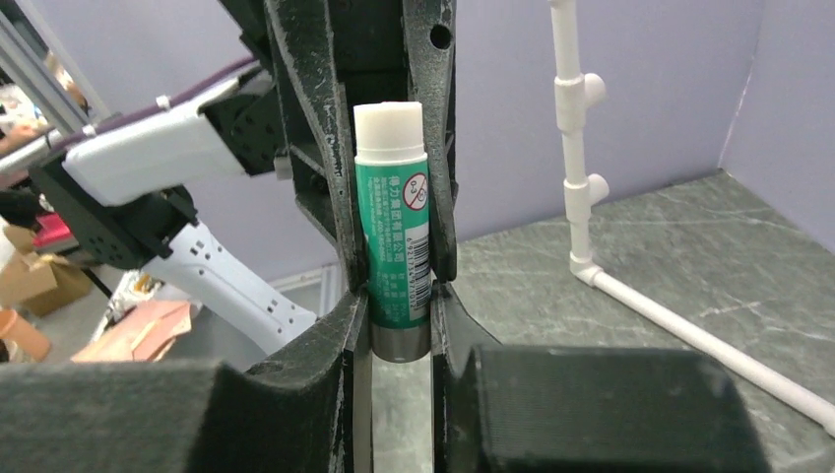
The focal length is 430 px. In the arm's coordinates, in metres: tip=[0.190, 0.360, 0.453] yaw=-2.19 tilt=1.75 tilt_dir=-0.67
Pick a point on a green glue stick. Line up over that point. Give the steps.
Green glue stick: pixel (392, 171)
Going straight down, the gripper lands at: (408, 288)
Gap right in the image ≈ 0.010 m, after correcting for the viewing angle (in raw pixels, the point is left of the landing spot)
Gap up in the image ≈ -0.010 m, after correcting for the viewing angle (in raw pixels, the point is above the landing spot)
Image right, in the arm's axes = (cos(yaw), sin(yaw)) = (cos(-2.19), sin(-2.19)) = (-0.580, -0.814)
Image up, in the arm's axes = (-sin(yaw), cos(yaw)) = (0.814, -0.580)
Move = gap right · image right + gap up · image up = 0.010 · (-0.580, -0.814) + (-0.010) · (0.814, -0.580) = (-0.014, -0.002) m
Target = tip + move = (0.190, 0.360) + (-0.014, -0.002) = (0.176, 0.358) m
Length of the move = √((-0.014)² + (-0.002)²) = 0.014 m
Lined up already (within 0.02 m)? 0.014 < 0.02, so yes
